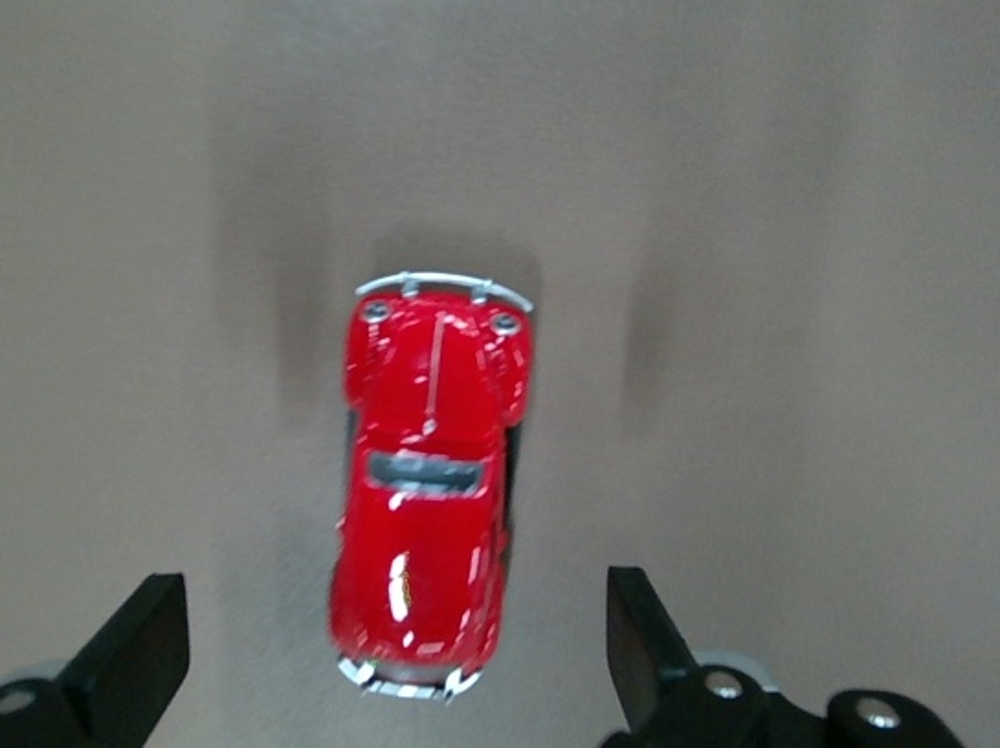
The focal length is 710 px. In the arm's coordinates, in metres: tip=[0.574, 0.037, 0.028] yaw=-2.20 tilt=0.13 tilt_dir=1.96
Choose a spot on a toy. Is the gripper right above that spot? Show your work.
Toy: at (428, 492)
Where the gripper would land: (401, 584)
Error right in the picture ≈ 0.007 m
Error up in the picture ≈ 0.023 m
Picture right, in the arm's axes = (cos(yaw), sin(yaw)) = (cos(-2.20), sin(-2.20)) = (-0.589, -0.808)
Picture up, in the arm's axes = (-sin(yaw), cos(yaw)) = (0.808, -0.589)
Move = error right × picture right + error up × picture up = 0.007 × (-0.589, -0.808) + 0.023 × (0.808, -0.589) = (0.014, -0.019) m
New position = tip + move = (0.574, 0.037) + (0.014, -0.019) = (0.588, 0.018) m
Length of the move = √(0.014² + (-0.019)²) = 0.024 m
Lined up (within 0.02 m)? 0.024 ≥ 0.02, so no
